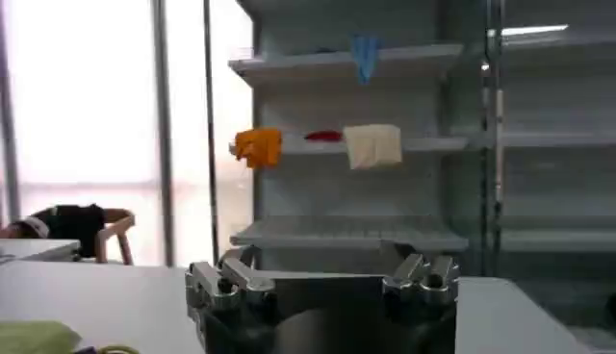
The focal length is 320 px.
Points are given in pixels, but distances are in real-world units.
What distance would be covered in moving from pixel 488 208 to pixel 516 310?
609 millimetres

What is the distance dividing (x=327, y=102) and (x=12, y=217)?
2415 millimetres

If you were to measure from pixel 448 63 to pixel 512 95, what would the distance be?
37.7cm

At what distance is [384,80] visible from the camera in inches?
59.31

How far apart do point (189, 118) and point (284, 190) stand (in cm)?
82.6

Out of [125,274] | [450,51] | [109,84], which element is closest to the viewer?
[125,274]

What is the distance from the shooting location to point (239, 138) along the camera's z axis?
126.3cm

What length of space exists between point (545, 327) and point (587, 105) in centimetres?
134.4

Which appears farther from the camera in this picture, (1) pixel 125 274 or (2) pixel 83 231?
(2) pixel 83 231

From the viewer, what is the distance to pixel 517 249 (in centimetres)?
108.3

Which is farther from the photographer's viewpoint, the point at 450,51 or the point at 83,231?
the point at 83,231

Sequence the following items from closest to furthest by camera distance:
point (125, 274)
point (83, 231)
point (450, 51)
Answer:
point (125, 274)
point (450, 51)
point (83, 231)

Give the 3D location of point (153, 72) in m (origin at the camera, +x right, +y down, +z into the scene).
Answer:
(-0.989, -0.690, 1.978)

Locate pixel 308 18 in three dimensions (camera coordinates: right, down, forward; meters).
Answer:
(-0.017, -0.819, 1.583)

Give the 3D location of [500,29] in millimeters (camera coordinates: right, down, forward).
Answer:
(581, -474, 974)

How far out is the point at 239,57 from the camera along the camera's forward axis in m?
1.812

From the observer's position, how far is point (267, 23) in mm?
1626

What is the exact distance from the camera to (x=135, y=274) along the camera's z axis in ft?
2.319

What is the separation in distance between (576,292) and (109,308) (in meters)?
1.693

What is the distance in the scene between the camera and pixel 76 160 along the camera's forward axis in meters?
2.159

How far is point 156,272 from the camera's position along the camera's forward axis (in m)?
0.710

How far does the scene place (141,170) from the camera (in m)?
2.069
